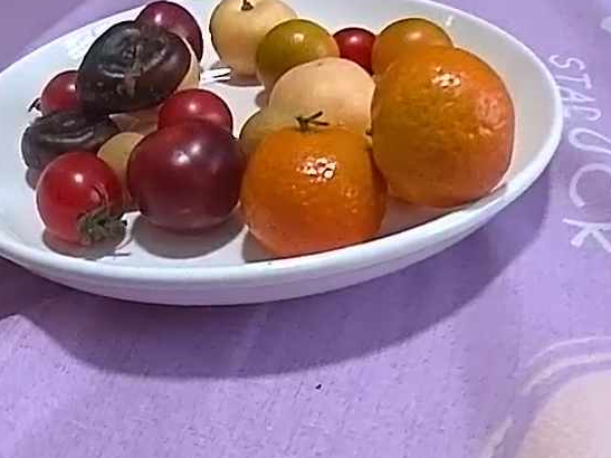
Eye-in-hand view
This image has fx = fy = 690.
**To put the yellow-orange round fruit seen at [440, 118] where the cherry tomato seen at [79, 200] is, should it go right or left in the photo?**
Left.

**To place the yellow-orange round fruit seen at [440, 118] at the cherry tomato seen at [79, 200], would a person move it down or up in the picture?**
Down.

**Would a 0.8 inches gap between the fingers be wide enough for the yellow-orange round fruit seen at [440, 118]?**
Nope.

